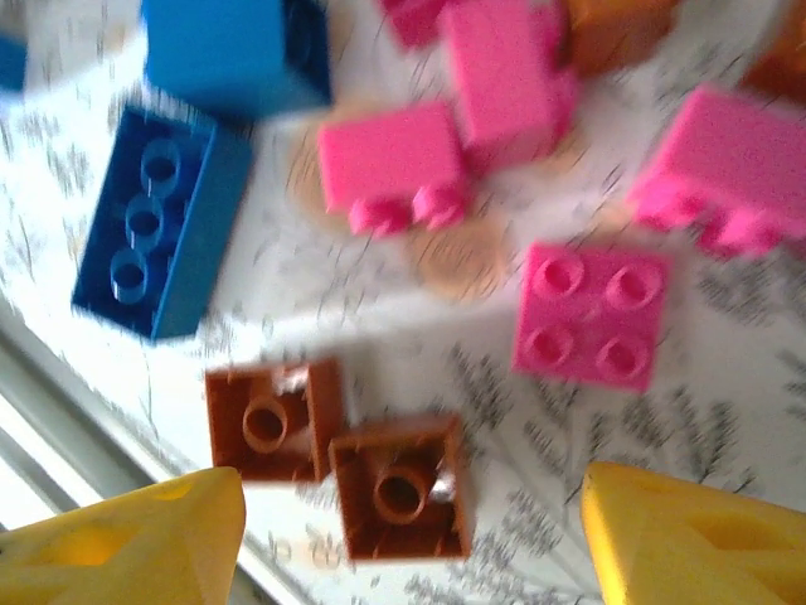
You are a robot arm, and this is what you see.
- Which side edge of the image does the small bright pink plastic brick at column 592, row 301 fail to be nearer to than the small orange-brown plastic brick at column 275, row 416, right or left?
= left
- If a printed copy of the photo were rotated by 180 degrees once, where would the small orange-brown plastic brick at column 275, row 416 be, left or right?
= right
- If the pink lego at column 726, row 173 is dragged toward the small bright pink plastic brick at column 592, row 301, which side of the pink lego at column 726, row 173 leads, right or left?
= left
